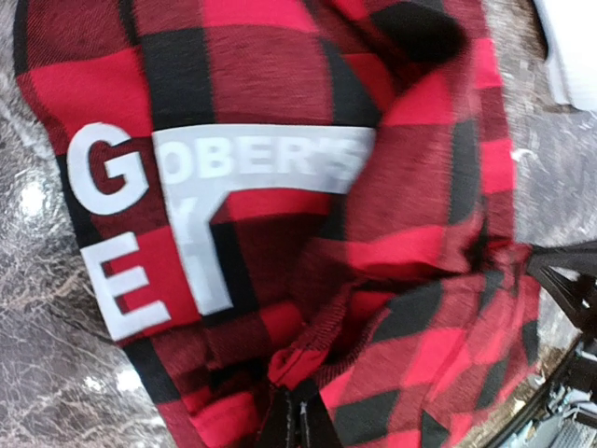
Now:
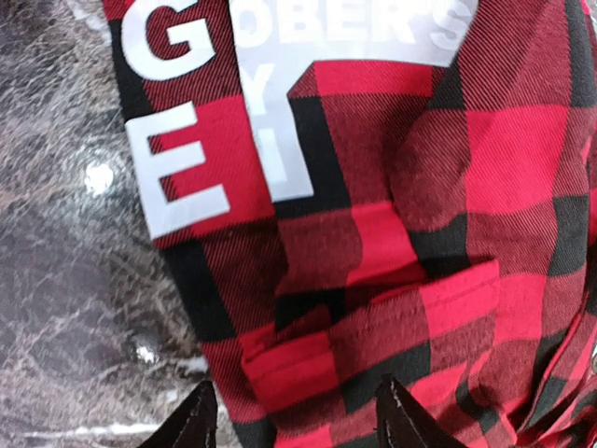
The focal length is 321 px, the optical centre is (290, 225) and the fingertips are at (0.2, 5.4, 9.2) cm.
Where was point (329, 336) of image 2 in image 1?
[251, 392]
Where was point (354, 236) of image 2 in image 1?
[263, 332]
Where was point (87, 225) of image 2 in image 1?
[59, 327]
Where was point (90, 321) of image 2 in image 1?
[70, 397]
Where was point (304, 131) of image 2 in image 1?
[222, 252]
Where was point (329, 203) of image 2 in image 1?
[243, 309]
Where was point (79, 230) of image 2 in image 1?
[54, 331]
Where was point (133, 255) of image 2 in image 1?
[99, 348]
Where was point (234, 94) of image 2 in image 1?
[165, 225]
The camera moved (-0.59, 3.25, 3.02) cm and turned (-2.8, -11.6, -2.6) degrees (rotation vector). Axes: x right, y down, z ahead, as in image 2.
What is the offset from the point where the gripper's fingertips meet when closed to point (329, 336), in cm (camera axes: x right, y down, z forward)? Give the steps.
In image 1: (251, 392)
Lens distortion: too large to triangulate
Depth ≈ 10.0 cm
Right of the camera ≈ 1.3 cm
Down from the camera ≈ 3.6 cm
Offset = (right, down, depth) − fingertips = (1.3, 3.6, 10.0) − (0.2, 5.4, 9.2) = (1.1, -1.8, 0.8) cm
Between the fingers? maybe
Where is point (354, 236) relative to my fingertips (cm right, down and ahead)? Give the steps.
In image 1: (263, 332)
Lens distortion: small
Without the rotation = (263, 332) rotated by (2.8, 11.6, 2.6) degrees = (324, 315)
Disparity in y = 315 − 236 = 79 px
Pixels from centre = 315 − 225 = 90 px
Depth = (focal length × move down − pixels from centre × move ahead) / disparity = (321 × 3.25 − 90 × 3.02) / 79 = (1043.25 − 271.8) / 79 = 771.45 / 79 = 9.8 cm
Right of the camera = (x − centre x) × depth / focal length = (354 − 290) × 9.8 / 321 = 2.0 cm
Down from the camera = (y − centre y) × depth / focal length = (236 − 225) × 9.8 / 321 = 0.3 cm
Offset = (right, down, depth) − fingertips = (2.0, 0.3, 9.8) − (0.2, 5.4, 9.2) = (1.8, -5.1, 0.6) cm
Between the fingers? no
